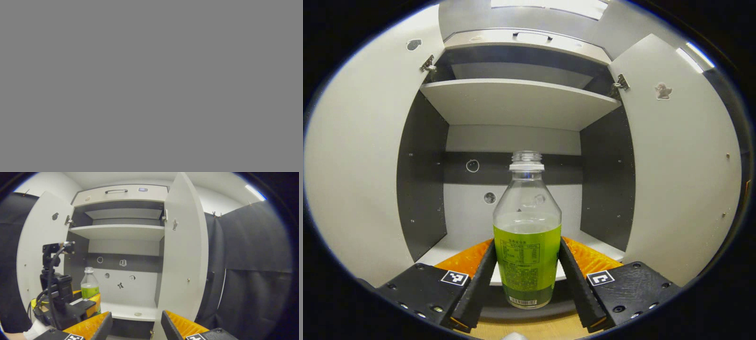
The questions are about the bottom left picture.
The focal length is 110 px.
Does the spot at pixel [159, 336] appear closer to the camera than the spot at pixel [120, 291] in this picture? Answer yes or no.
Yes
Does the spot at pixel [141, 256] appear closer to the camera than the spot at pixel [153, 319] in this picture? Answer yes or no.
No
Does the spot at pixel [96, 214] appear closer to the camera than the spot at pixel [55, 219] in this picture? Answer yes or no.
No
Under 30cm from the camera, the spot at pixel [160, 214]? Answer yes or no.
No
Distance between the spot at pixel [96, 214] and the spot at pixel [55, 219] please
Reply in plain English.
I get 31.6cm.
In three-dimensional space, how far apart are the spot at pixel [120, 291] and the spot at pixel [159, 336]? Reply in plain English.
About 44.2cm.
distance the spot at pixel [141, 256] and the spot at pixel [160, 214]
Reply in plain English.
Straight line: 32.8cm.
